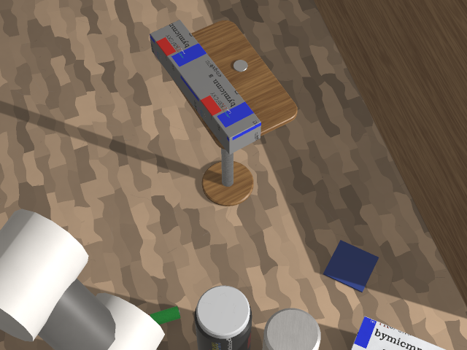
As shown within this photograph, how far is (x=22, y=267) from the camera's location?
902 millimetres

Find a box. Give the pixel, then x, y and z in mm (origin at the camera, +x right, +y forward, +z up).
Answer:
(206, 87), at (-34, 1050, 110)

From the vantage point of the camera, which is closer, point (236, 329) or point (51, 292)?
point (51, 292)

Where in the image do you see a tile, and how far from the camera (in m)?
(351, 266), 1.253 m

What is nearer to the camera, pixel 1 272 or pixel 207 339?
pixel 1 272

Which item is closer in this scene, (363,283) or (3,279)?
(3,279)

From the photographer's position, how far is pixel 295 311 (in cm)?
110.2

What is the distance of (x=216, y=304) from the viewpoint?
1.075 metres

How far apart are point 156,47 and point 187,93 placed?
80 mm

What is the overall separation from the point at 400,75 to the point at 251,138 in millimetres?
821

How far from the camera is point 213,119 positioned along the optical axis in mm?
1028

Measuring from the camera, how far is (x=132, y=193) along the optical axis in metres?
1.322

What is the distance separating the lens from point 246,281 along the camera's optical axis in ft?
4.081

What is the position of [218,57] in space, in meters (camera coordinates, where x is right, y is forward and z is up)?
(-0.020, 1.122, 0.157)

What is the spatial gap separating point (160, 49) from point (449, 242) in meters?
0.920

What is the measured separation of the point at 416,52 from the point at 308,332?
2.548 feet

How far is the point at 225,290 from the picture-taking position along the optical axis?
1085 millimetres

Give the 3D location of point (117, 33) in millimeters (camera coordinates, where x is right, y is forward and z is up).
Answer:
(-206, 1494, 253)

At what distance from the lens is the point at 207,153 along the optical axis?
4.467 feet
